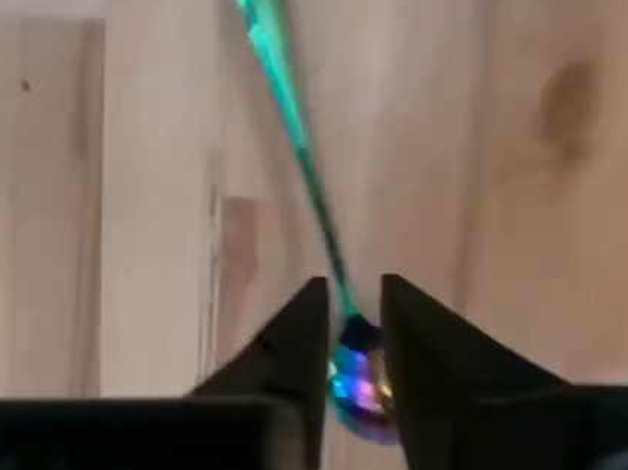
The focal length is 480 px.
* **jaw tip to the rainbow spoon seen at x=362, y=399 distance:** 0.08 metres
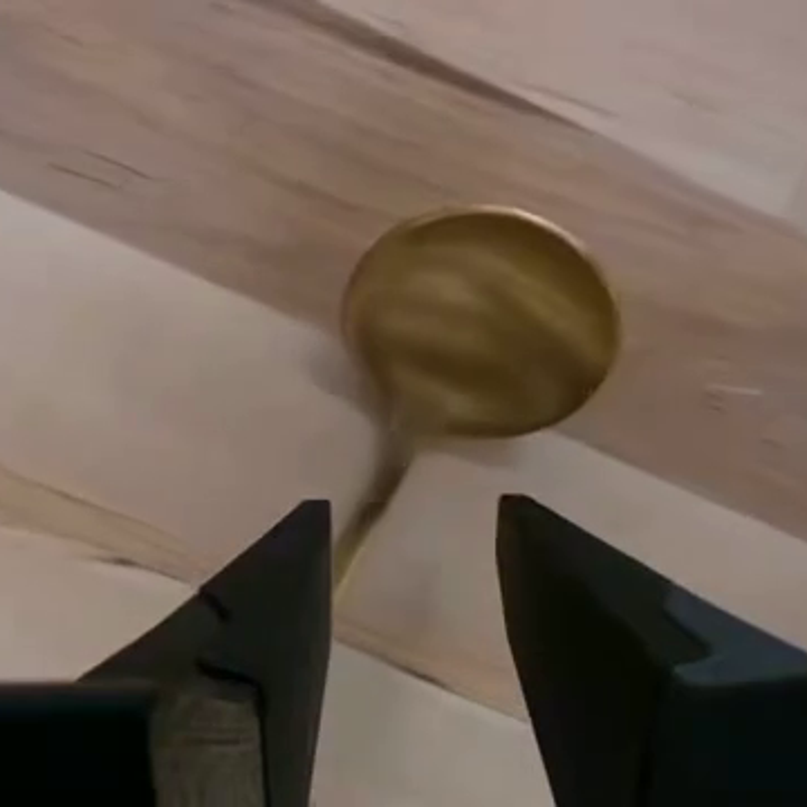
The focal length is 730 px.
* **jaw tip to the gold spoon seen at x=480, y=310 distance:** 0.03 metres
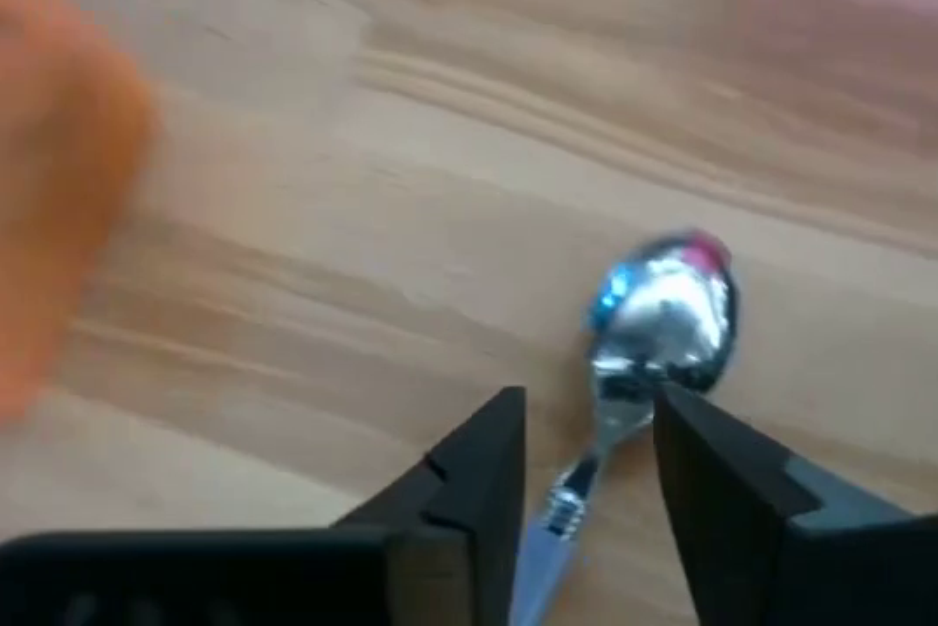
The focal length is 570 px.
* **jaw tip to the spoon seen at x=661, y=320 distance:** 0.04 metres
